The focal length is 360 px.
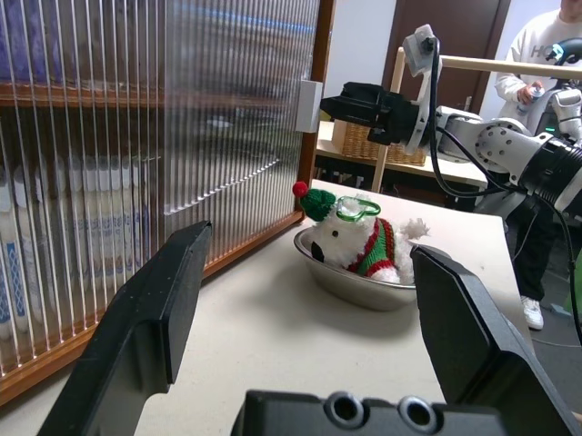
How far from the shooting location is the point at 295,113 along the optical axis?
0.422 metres

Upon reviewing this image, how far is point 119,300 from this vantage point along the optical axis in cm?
7.0

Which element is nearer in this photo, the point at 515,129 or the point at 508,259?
the point at 515,129

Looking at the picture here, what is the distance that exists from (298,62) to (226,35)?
131 mm

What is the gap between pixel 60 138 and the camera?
18.8 cm

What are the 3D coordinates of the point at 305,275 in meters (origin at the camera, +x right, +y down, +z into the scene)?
(0.016, 0.061, 0.392)

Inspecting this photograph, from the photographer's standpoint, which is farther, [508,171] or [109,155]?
[508,171]

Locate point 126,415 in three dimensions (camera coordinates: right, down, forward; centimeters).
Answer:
(-3.1, 3.7, 6.7)

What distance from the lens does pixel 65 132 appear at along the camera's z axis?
0.190 meters

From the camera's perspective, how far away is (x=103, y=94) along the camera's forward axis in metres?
0.204

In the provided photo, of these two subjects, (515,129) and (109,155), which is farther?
(515,129)

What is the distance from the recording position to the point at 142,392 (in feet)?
0.235

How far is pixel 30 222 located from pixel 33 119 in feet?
0.173

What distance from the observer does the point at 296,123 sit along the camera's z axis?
1.413ft

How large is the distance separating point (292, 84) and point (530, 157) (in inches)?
9.97

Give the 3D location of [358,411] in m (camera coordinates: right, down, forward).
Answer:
(0.011, 0.033, 0.060)

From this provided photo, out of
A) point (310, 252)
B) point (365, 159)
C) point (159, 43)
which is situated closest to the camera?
point (159, 43)

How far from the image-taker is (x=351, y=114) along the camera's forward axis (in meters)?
0.408

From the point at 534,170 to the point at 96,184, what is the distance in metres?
0.378

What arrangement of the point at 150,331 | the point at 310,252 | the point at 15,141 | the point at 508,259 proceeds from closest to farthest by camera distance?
the point at 150,331
the point at 15,141
the point at 310,252
the point at 508,259

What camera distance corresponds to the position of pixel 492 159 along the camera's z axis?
0.372 meters

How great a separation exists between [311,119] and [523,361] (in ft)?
1.274

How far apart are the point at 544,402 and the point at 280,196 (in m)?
0.392
